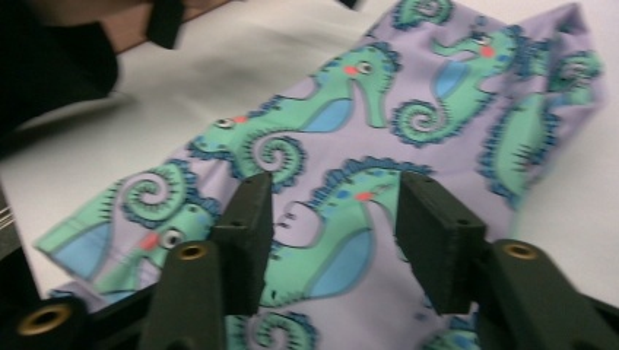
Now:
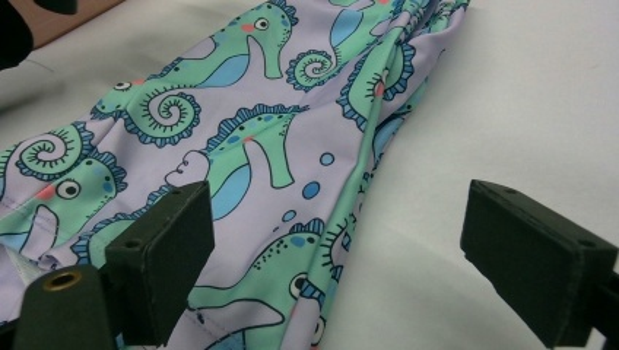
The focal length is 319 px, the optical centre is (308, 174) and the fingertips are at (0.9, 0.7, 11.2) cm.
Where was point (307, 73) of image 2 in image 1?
[413, 126]
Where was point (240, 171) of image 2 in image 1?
[361, 237]
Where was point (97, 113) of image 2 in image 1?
[196, 150]
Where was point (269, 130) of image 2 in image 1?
[387, 189]
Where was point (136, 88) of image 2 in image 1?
[239, 127]
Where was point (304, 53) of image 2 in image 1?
[407, 102]
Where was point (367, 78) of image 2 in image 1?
[511, 148]
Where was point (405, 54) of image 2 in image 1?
[545, 124]
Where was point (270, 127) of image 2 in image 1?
[386, 185]
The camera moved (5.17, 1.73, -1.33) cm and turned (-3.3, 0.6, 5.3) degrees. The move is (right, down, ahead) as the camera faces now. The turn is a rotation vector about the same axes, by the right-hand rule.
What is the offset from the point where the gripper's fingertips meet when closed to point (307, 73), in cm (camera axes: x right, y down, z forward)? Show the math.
In image 1: (413, 126)
Lens distortion: small
Corrected for the turn = (413, 126) rotated by (3.3, -0.6, -5.3) degrees = (405, 98)
Parallax in x = 405 - 307 = 98 px
Pixels from centre = 405 - 308 = 97 px
Depth = (focal length × move right - pixels from centre × move ahead) / parallax = (319 × 5.17 - 97 × (-1.33)) / 98 = (1649.23 - (-129.01)) / 98 = 1778.24 / 98 = 18.1 cm
Right of the camera = (x - centre x) × depth / focal length = (307 - 308) × 18.1 / 319 = -0.1 cm
Down from the camera = (y - centre y) × depth / focal length = (73 - 174) × 18.1 / 319 = -5.7 cm
From the fingertips = (right, down, depth) - fingertips = (-0.1, -5.7, 18.1) - (0.9, 0.7, 11.2) = (-1.0, -6.4, 6.9) cm
Is that point where the fingertips would close? no
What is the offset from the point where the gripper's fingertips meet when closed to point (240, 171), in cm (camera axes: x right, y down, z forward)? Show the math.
In image 1: (361, 237)
Lens distortion: small
Corrected for the turn = (361, 237) rotated by (3.3, -0.6, -5.3) degrees = (362, 213)
Parallax in x = 362 - 240 = 122 px
Pixels from centre = 362 - 308 = 54 px
Depth = (focal length × move right - pixels from centre × move ahead) / parallax = (319 × 5.17 - 54 × (-1.33)) / 122 = (1649.23 - (-71.82)) / 122 = 1721.05 / 122 = 14.1 cm
Right of the camera = (x - centre x) × depth / focal length = (240 - 308) × 14.1 / 319 = -3.0 cm
Down from the camera = (y - centre y) × depth / focal length = (171 - 174) × 14.1 / 319 = -0.1 cm
From the fingertips = (right, down, depth) - fingertips = (-3.0, -0.1, 14.1) - (0.9, 0.7, 11.2) = (-3.9, -0.8, 2.9) cm
Is that point where the fingertips would close? no
